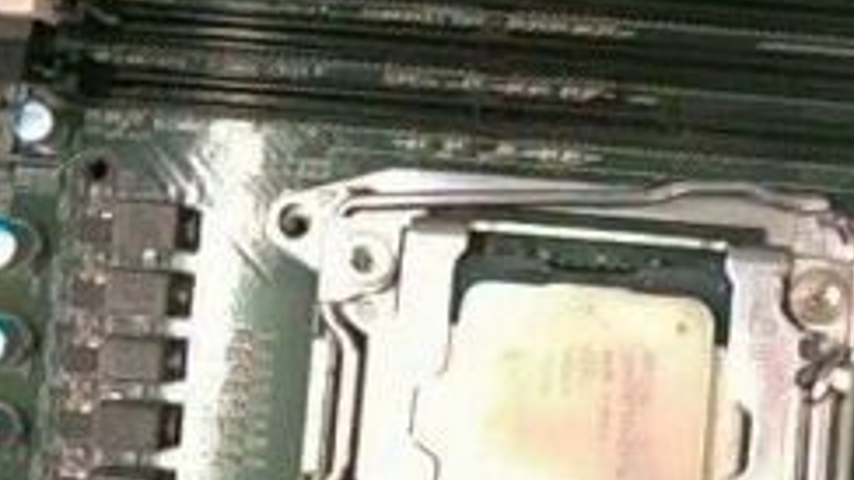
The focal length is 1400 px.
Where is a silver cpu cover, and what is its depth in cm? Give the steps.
Location: (575, 467)
Endpoints: (310, 409), (851, 446)
Size in pixels = √((851 − 310)² + (446 − 409)²) = 542 px
Actual size ≈ 8.2 cm
Distance = focal length × actual size ÷ size in pixels = 1400 × 8.2 ÷ 542 = 21.2 cm
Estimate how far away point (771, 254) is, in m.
0.212
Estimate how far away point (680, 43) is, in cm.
21.8
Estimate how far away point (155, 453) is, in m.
0.213
